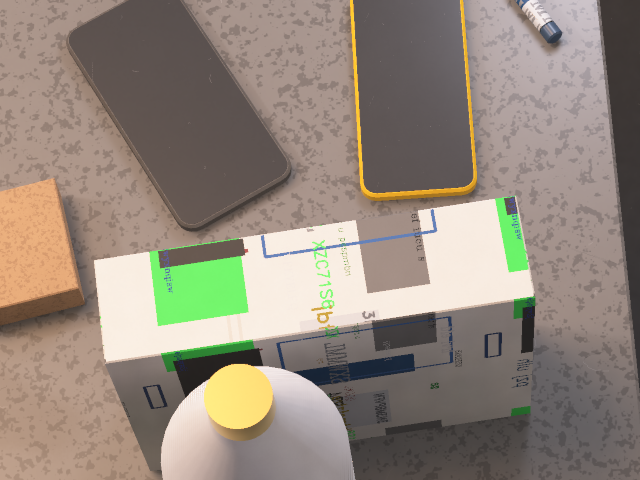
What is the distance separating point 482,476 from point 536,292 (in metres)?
0.12

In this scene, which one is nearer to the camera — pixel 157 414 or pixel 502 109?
pixel 157 414

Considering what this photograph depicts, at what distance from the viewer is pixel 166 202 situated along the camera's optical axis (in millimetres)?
1374

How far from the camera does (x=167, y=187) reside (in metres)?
1.38

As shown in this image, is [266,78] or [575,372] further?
[266,78]

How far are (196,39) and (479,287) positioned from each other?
335mm

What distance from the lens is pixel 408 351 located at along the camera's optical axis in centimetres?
119.9

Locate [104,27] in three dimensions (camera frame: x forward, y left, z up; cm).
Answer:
(142.5, 13.3, 13.1)

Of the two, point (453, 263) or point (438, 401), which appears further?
point (438, 401)

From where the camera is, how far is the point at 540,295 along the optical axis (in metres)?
1.34

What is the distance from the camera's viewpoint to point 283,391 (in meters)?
1.04

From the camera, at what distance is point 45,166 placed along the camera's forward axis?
1398 millimetres

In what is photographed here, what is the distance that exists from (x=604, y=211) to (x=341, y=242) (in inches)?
9.59

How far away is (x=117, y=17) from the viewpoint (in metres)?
1.43

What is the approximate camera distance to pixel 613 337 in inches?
52.27

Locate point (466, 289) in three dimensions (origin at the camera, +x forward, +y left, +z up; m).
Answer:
(1.160, -0.074, -0.025)

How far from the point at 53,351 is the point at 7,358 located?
2.7 cm
